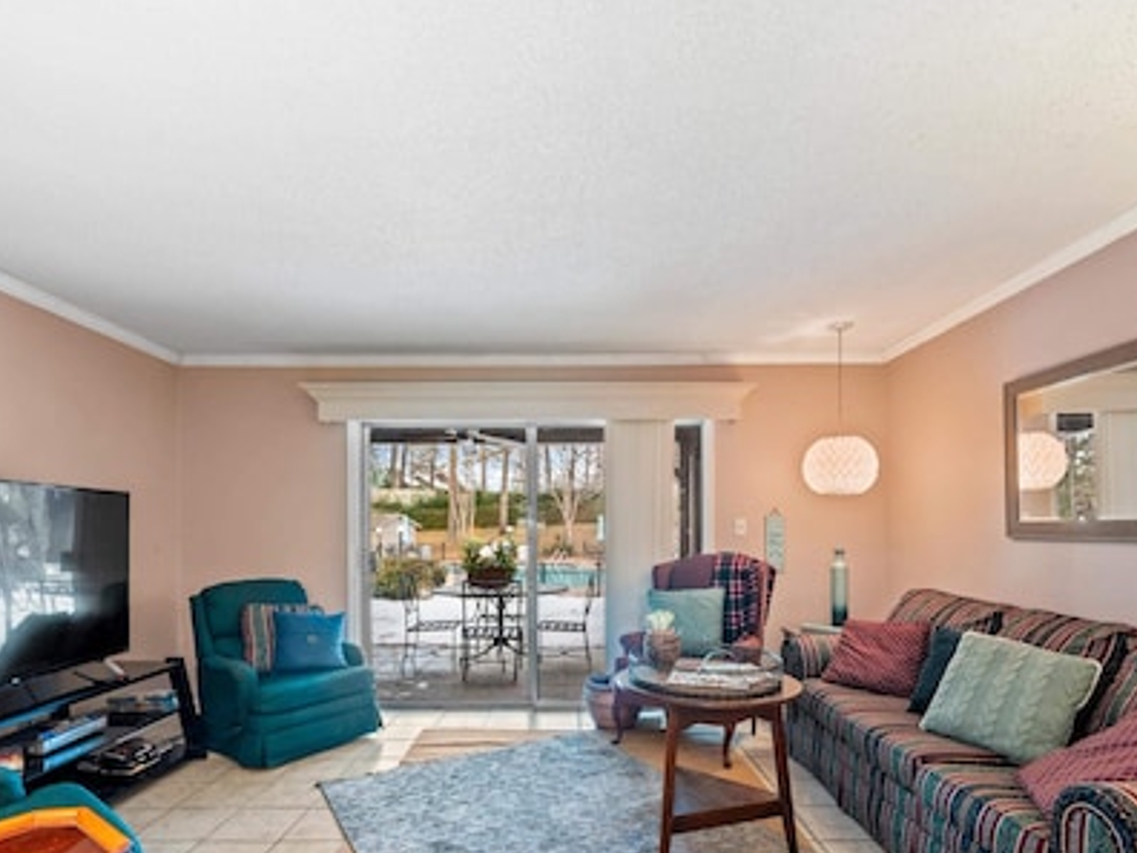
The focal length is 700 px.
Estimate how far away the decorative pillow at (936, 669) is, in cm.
307.0
